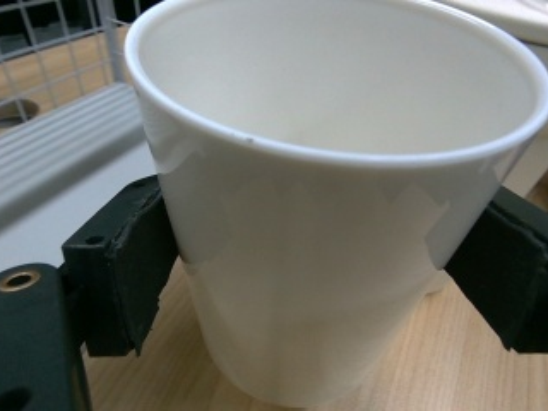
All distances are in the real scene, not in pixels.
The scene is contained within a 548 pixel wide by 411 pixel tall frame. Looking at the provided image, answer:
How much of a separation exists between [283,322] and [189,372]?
10.0 cm

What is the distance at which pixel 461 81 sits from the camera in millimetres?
87

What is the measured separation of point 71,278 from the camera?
0.073 metres

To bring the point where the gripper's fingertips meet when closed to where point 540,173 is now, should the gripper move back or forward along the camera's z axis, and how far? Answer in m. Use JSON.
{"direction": "forward", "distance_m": 0.027}

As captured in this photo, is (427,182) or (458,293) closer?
(427,182)

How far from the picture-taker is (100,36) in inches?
17.03

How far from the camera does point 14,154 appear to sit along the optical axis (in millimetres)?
231

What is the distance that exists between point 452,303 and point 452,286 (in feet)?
0.039

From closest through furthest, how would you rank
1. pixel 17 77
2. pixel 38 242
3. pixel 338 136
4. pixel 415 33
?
pixel 415 33, pixel 338 136, pixel 38 242, pixel 17 77

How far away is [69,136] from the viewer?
0.250 m

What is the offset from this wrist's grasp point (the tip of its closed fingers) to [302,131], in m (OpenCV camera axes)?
(-0.004, -0.027, 0.011)

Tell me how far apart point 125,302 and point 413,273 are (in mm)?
56

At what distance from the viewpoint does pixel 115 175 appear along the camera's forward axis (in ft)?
0.740

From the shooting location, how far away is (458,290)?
0.204 metres

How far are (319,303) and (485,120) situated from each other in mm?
54

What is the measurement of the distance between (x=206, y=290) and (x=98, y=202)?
14.7 centimetres

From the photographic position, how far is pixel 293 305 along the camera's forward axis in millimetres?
73

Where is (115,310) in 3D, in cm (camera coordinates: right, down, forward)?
(-3.1, 2.1, 7.4)

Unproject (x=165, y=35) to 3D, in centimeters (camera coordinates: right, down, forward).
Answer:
(-2.3, -3.7, 8.0)

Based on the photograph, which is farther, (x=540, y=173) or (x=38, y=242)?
(x=38, y=242)

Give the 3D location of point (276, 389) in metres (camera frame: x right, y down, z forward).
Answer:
(0.001, 0.056, 0.114)

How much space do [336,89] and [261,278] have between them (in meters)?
0.068

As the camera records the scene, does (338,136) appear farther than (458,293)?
No

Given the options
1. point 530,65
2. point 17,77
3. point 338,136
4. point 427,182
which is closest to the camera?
point 427,182

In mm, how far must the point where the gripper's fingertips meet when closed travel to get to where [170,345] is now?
101

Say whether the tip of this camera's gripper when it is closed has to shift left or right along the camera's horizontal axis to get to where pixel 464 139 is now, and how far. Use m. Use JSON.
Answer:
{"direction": "right", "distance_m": 0.032}

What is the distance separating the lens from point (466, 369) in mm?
170
